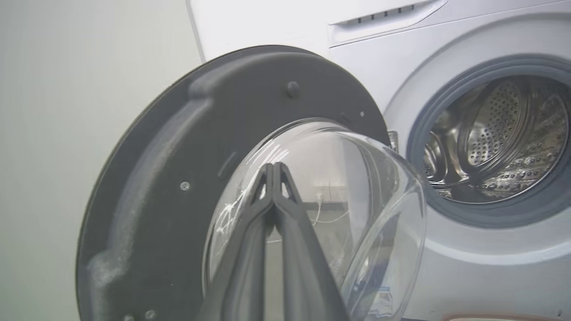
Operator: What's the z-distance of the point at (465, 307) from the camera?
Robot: approximately 513 millimetres
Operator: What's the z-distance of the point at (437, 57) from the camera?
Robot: approximately 386 millimetres
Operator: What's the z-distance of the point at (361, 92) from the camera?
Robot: approximately 329 millimetres
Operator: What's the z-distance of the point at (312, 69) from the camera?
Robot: approximately 260 millimetres
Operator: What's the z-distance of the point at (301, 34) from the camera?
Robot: approximately 451 millimetres
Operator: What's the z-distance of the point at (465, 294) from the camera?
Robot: approximately 501 millimetres
